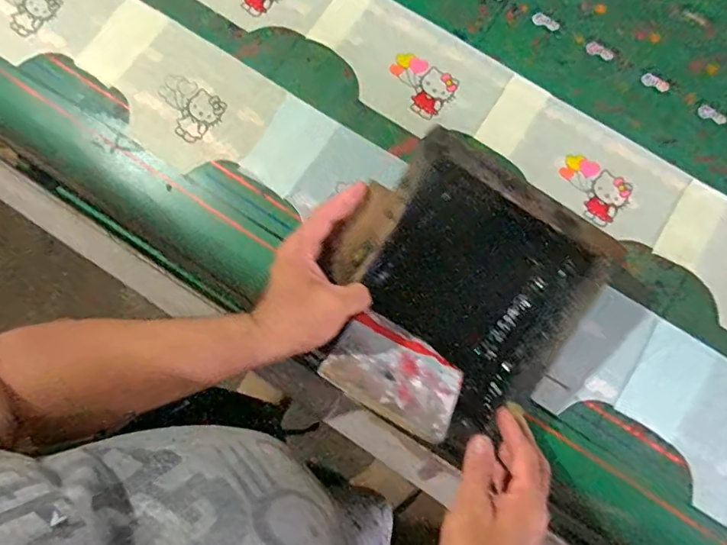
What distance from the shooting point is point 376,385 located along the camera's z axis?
0.466 m

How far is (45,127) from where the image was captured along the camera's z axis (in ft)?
2.168

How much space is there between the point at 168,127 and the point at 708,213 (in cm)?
63.9

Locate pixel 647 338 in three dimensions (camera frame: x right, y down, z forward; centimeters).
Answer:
(31.0, 7.2, 54.9)

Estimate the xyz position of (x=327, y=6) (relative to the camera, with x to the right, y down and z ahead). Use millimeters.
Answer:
(-44, -332, 629)

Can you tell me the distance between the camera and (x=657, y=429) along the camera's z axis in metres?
0.532

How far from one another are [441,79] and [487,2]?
0.127 metres

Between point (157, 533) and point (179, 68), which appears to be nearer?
point (157, 533)

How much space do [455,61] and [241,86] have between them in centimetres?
26.1

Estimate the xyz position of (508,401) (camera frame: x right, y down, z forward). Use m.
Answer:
(0.146, 0.129, 0.506)

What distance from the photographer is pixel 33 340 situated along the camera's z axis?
409mm

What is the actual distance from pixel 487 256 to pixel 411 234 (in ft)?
0.267

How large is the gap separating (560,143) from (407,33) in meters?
0.230

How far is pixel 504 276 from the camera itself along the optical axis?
515mm

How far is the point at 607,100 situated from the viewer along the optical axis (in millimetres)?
616

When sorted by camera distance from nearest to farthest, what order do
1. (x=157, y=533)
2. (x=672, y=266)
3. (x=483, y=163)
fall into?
(x=157, y=533) → (x=483, y=163) → (x=672, y=266)

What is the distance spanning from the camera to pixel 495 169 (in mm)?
496

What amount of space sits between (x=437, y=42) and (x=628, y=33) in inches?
9.39

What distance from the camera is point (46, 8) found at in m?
0.638

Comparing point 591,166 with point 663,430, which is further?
point 591,166

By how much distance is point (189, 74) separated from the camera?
1.972 feet

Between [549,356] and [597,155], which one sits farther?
[597,155]

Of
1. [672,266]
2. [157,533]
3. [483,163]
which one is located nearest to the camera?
[157,533]
